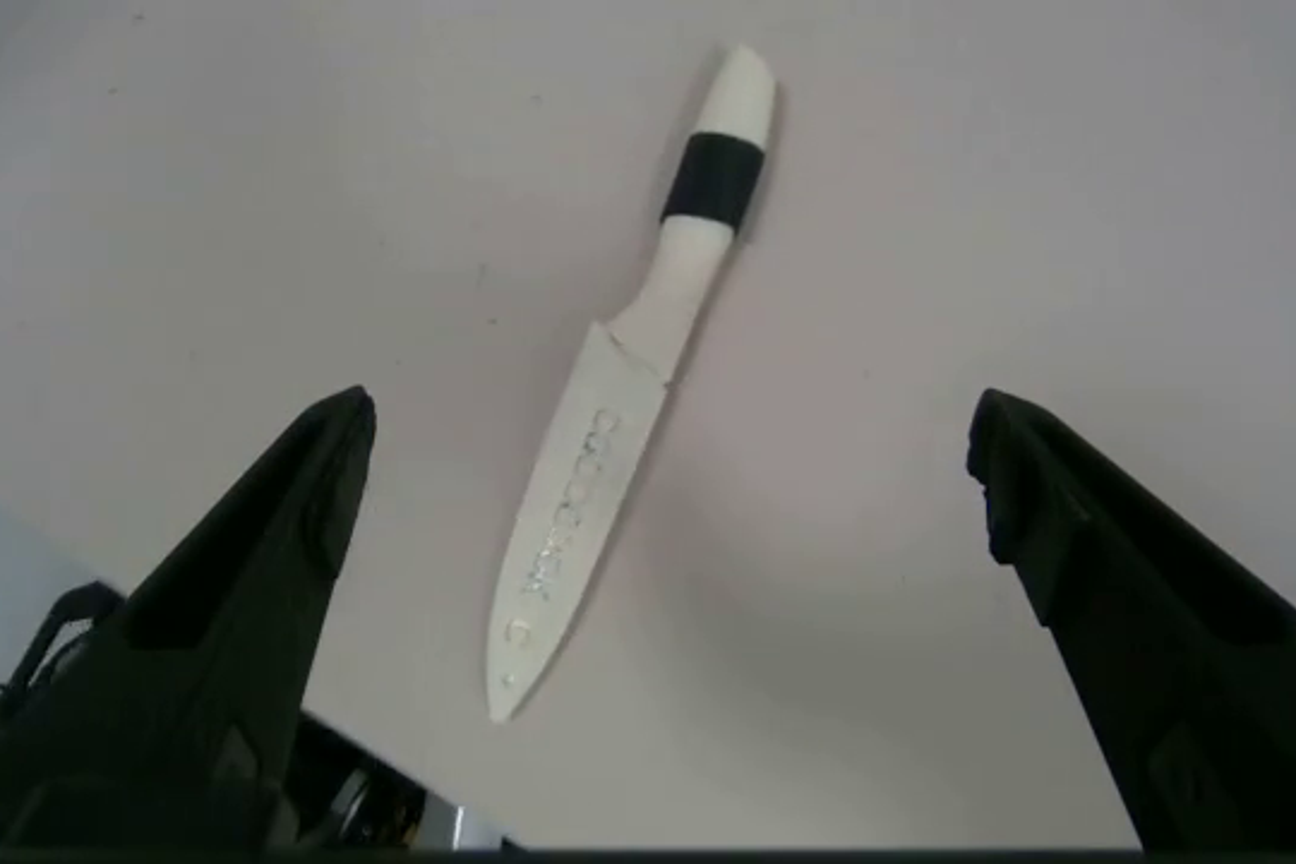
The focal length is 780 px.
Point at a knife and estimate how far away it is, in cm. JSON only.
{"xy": [634, 346], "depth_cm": 21.7}
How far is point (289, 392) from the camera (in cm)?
23.2
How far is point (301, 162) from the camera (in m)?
0.235
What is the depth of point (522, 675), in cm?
22.0
